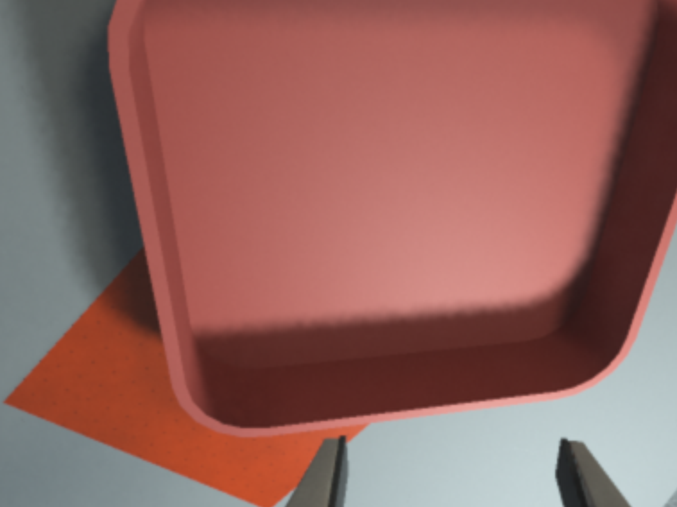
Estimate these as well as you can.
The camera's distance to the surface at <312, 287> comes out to 0.38 metres.
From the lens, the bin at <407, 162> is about 0.35 metres away.
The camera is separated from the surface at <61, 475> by 0.44 metres.
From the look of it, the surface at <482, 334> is 0.42 metres from the camera.
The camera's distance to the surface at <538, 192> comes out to 0.37 metres.
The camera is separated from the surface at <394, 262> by 0.38 metres.
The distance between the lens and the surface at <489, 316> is 0.42 metres.
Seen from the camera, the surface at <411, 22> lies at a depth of 0.31 metres.
